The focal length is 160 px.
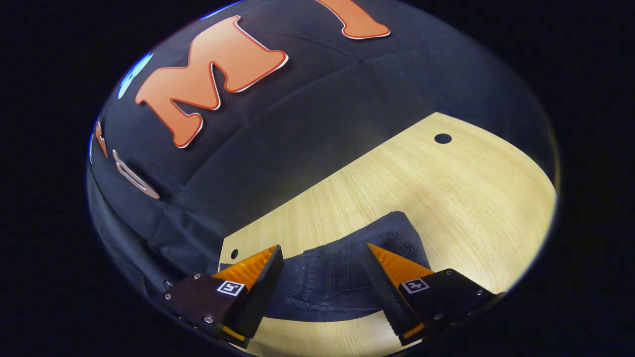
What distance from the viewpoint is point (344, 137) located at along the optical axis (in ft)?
1.38

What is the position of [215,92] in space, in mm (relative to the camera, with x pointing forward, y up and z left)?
(238, 222, 225)

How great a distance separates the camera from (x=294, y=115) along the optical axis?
343 millimetres

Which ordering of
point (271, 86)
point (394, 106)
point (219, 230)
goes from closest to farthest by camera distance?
point (271, 86) < point (394, 106) < point (219, 230)

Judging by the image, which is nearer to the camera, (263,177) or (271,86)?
(271,86)

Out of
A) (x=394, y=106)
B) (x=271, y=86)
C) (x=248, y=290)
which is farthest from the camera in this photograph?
(x=394, y=106)

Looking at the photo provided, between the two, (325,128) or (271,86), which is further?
(325,128)

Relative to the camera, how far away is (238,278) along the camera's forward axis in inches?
3.13

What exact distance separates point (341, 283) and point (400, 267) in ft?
0.58

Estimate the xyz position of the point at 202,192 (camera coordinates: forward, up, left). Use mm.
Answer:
(413, -35, 376)

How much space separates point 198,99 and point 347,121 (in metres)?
0.38

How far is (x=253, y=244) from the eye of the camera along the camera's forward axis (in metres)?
0.50

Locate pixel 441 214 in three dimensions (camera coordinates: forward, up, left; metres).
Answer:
(0.232, -0.069, -0.236)

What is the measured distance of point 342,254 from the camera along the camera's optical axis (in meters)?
0.27

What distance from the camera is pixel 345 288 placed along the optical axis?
0.20 meters

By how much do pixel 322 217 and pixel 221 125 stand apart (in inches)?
14.65

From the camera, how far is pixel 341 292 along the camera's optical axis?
0.20 metres

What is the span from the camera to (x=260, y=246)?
46.8 centimetres

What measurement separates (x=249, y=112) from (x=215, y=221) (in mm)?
503

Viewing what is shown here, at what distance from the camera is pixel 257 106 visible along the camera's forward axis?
0.30 meters

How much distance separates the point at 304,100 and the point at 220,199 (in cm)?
43.1

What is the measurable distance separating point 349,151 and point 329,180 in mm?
118
